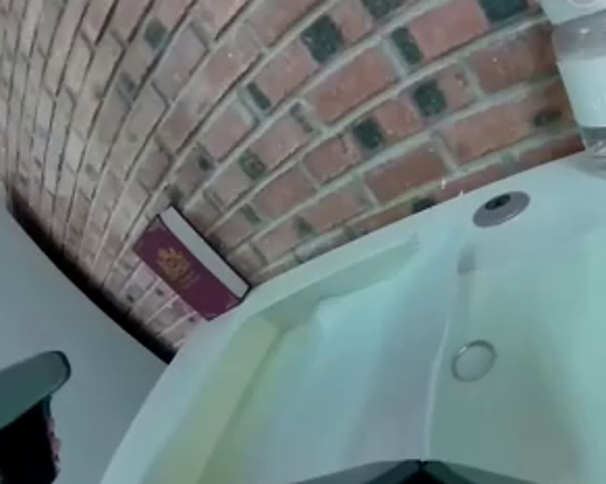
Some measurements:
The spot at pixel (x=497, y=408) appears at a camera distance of 0.115 m.
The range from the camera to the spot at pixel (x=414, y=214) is 0.400 m.
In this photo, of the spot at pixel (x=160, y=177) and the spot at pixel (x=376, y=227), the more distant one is the spot at pixel (x=160, y=177).
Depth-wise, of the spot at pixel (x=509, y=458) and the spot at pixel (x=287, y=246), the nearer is the spot at pixel (x=509, y=458).
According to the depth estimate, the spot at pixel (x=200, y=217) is 0.600 m from the camera.
